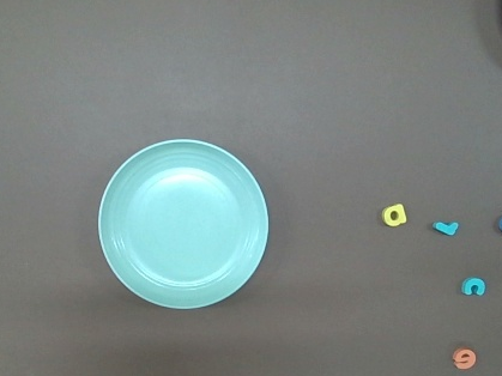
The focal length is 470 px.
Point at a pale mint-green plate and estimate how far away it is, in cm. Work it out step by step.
Location: (181, 216)
Edge pixels: (123, 164), (242, 283)
Span in pixels = sqrt((242 - 123)**2 + (283 - 164)**2) = 168 px
Actual span ~ 19.7 cm
Distance from the camera = focal length * actual span / span in pixels = 470 * 19.7 / 168 = 55.1 cm
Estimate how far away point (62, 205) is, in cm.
56.2
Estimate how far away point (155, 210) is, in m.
0.553
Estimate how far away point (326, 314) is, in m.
0.579
